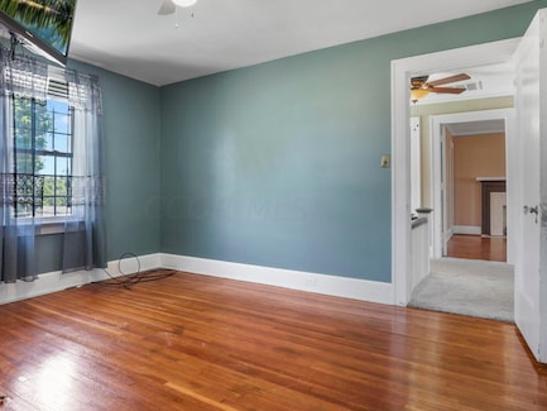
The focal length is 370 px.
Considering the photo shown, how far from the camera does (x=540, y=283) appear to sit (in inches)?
93.5

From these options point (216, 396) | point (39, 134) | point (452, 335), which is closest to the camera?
point (216, 396)

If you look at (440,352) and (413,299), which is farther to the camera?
(413,299)

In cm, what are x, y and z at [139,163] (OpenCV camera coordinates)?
(-176, -54, 462)

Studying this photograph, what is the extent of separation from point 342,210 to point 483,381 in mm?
1957

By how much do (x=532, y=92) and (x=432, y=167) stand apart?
3.85 m

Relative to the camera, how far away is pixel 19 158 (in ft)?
10.3

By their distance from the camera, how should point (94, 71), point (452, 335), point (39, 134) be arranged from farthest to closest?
point (94, 71) > point (39, 134) > point (452, 335)

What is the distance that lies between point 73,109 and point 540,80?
3901 millimetres

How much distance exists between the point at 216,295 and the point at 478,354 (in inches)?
86.9

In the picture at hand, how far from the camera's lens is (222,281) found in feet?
14.2

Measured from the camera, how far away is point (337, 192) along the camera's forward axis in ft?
12.7

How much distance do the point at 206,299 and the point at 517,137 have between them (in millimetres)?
2913

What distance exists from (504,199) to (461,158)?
1363mm

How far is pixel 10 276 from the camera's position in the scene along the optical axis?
3.06 metres

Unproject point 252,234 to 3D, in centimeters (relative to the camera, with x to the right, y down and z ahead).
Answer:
(-28, 34, 435)

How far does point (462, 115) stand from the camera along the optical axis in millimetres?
6169

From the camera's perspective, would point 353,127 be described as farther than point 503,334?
Yes

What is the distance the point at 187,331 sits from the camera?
8.76ft

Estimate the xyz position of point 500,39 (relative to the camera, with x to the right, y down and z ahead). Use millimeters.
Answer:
(1785, -1321, 3230)

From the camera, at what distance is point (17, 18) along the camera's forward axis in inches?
63.1

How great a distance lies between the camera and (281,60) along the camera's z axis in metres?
4.13

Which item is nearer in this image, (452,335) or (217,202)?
(452,335)
